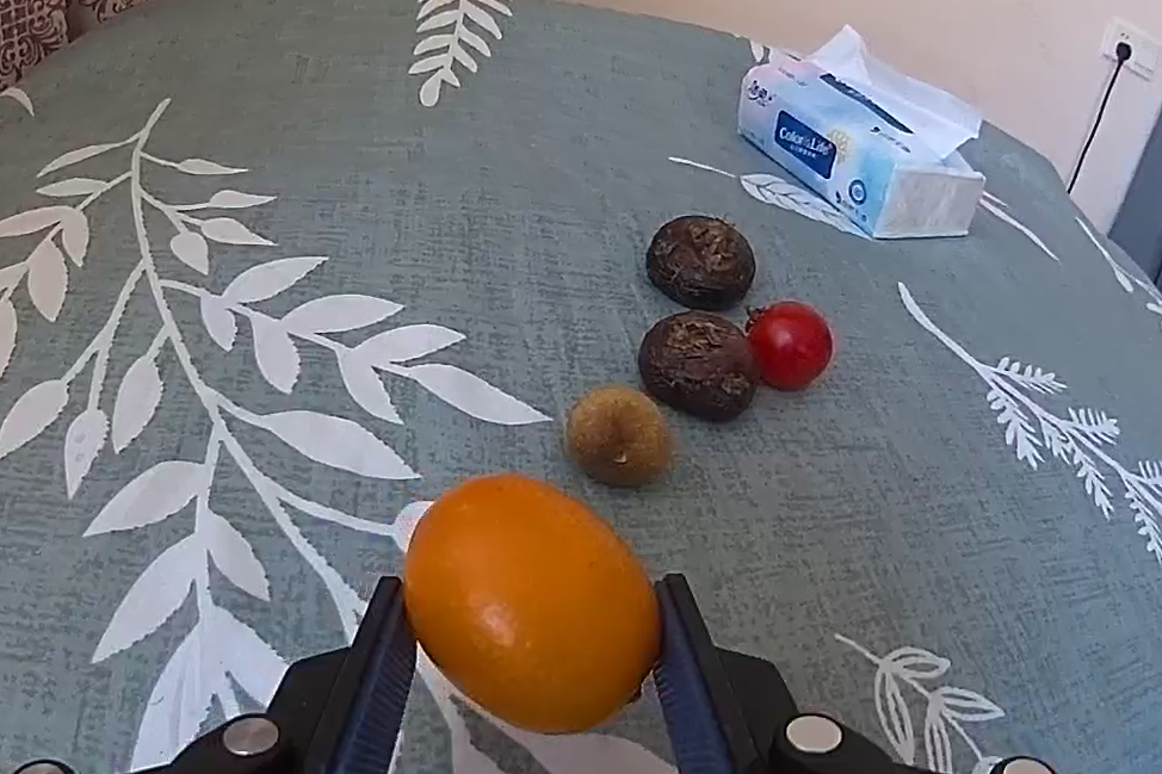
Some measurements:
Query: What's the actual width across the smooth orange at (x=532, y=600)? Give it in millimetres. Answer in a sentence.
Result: Side to side, the width of the smooth orange at (x=532, y=600) is about 43 mm.
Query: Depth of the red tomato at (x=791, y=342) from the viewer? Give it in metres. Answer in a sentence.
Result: From the lens, the red tomato at (x=791, y=342) is about 0.229 m away.
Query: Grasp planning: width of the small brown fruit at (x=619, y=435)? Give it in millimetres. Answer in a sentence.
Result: In reality, the small brown fruit at (x=619, y=435) is 30 mm wide.
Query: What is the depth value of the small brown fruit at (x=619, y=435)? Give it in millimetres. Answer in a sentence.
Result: The camera is separated from the small brown fruit at (x=619, y=435) by 186 mm.
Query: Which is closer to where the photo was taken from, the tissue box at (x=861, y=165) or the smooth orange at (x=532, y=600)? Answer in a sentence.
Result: The tissue box at (x=861, y=165) and the smooth orange at (x=532, y=600) differ in depth, and the closer of them is the smooth orange.
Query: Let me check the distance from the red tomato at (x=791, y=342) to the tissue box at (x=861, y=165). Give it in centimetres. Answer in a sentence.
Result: Taking depth into account, the red tomato at (x=791, y=342) and the tissue box at (x=861, y=165) are 15.9 cm apart.
